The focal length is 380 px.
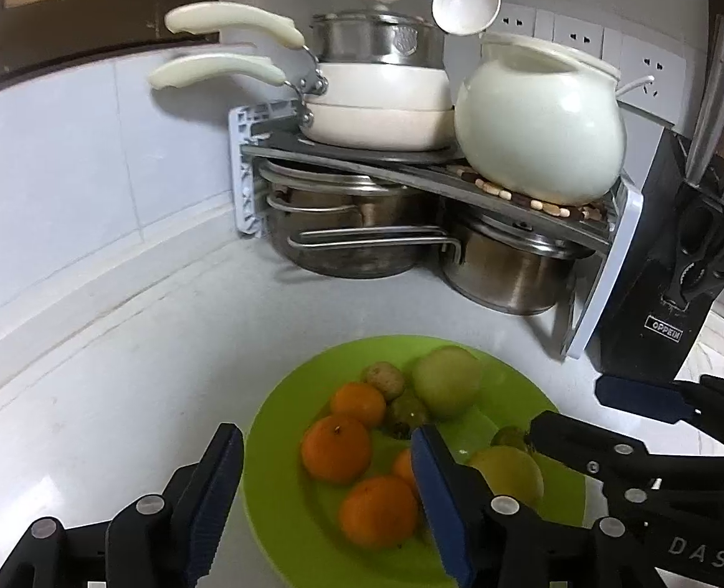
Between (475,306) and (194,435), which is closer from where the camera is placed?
(194,435)

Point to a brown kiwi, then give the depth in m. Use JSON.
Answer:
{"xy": [383, 380], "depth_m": 0.252}

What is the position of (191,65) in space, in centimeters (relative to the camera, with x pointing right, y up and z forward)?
(-14.9, 21.6, 28.3)

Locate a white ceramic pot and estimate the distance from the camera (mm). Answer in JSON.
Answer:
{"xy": [538, 124], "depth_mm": 240}

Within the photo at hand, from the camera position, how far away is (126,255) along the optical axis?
0.34 m

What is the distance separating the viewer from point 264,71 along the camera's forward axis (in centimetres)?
31.7

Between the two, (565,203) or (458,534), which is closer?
(458,534)

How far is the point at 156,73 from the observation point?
276 millimetres

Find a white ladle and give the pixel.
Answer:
(466,5)

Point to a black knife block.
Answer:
(668,286)

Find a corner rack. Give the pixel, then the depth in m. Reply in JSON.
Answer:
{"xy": [432, 174], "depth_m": 0.323}

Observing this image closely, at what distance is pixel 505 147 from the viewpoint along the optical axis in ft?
0.87

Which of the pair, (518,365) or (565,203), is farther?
(518,365)

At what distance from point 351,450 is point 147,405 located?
0.533ft

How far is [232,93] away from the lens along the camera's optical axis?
1.273 ft

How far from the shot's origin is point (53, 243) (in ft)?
0.88

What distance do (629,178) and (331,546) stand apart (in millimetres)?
366

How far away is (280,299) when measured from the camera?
1.219ft

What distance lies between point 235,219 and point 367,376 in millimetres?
298

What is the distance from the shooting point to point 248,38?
39.8 centimetres

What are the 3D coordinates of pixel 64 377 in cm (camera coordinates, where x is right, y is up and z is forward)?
(-26.0, -6.7, 25.6)

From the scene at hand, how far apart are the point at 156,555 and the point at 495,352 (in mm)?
320
